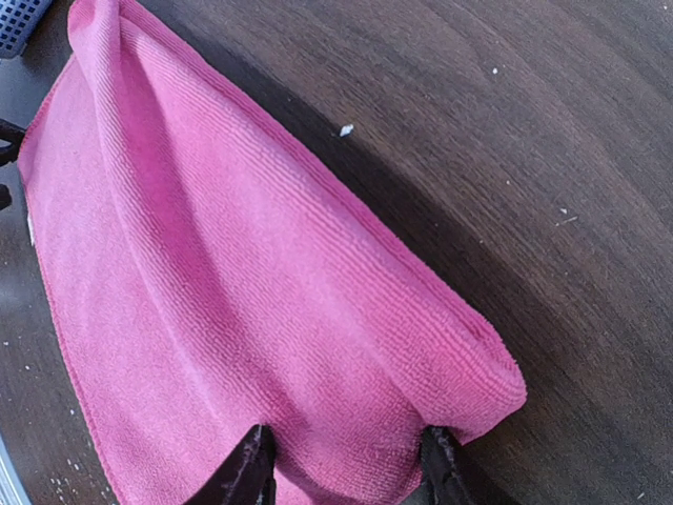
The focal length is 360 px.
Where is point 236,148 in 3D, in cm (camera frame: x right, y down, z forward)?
(-3.1, -3.0, 10.0)

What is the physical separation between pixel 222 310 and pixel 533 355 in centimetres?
9.1

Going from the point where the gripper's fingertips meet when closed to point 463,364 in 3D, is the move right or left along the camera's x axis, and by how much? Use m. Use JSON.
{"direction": "right", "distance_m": 0.026}

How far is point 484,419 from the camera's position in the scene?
7.6 centimetres

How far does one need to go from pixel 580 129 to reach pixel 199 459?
16.5cm

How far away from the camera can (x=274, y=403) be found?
0.092m

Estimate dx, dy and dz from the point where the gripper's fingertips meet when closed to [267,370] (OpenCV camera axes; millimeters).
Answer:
(-22, -21, 3)

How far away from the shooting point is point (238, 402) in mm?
94

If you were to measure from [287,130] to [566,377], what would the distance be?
119 millimetres

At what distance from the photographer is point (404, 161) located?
0.105 metres

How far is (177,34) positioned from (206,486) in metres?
0.194

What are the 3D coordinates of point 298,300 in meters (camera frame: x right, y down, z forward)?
(-0.012, 0.014, 0.096)

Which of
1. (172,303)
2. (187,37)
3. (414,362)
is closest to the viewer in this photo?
(414,362)

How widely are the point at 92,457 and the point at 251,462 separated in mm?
159

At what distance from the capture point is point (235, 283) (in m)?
0.103

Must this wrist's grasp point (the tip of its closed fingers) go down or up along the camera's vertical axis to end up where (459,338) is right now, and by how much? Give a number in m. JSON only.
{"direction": "up", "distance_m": 0.035}

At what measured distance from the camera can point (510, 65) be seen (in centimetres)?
9.6

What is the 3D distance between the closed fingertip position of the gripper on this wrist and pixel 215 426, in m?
0.045

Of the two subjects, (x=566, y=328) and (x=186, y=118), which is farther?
(x=186, y=118)

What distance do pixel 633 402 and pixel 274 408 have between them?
0.107 meters

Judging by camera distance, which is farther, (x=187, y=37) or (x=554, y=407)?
(x=187, y=37)

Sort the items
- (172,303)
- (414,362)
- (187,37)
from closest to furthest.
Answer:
(414,362) → (172,303) → (187,37)

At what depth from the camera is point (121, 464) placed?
4.21 inches

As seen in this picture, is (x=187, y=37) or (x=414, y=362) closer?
(x=414, y=362)

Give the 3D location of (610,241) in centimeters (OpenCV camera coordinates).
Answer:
(7.8, -0.3, 8.3)

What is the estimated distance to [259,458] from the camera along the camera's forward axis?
7.7 cm

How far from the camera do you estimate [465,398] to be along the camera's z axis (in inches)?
2.96
